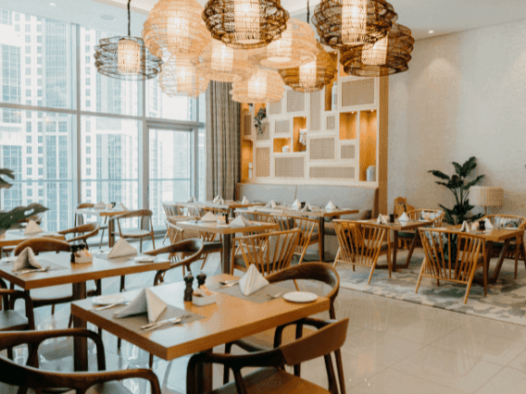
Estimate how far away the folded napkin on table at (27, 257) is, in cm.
284.6
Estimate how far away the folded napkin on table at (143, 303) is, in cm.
196.9
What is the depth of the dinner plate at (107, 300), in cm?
218.2
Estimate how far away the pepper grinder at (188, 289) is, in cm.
222.4
